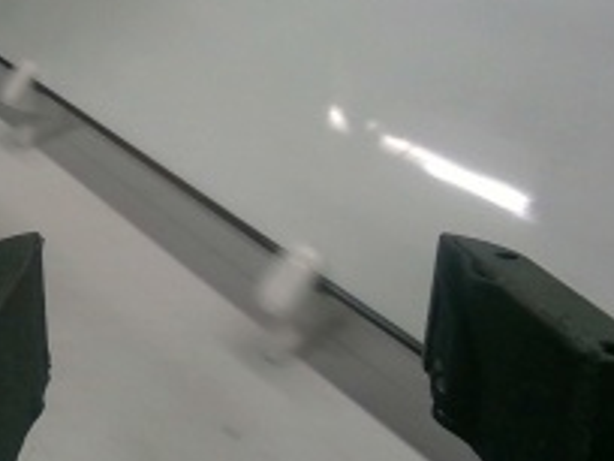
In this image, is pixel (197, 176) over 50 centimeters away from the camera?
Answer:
Nope
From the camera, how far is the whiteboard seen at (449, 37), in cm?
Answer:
19.8 centimeters
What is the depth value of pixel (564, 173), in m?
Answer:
0.177 meters
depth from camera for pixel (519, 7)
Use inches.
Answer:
7.5 inches
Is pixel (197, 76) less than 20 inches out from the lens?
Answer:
Yep
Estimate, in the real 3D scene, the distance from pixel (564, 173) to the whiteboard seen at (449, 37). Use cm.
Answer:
5.1 centimeters
